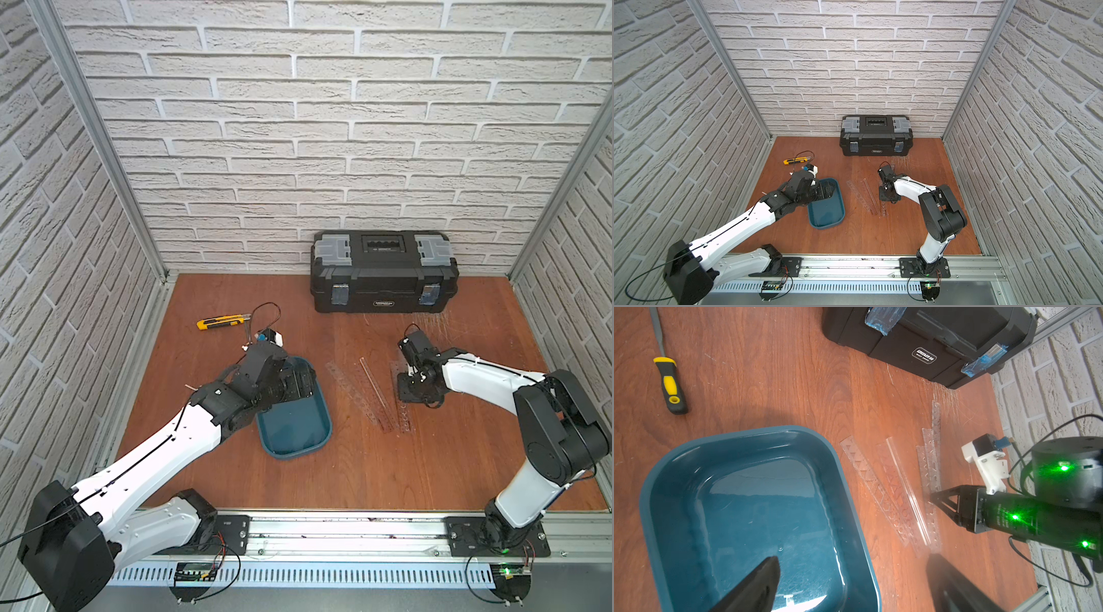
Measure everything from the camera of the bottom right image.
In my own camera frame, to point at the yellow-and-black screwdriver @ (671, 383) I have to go up.
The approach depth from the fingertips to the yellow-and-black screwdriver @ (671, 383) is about 14 cm.
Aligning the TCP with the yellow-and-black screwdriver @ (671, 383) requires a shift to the left.
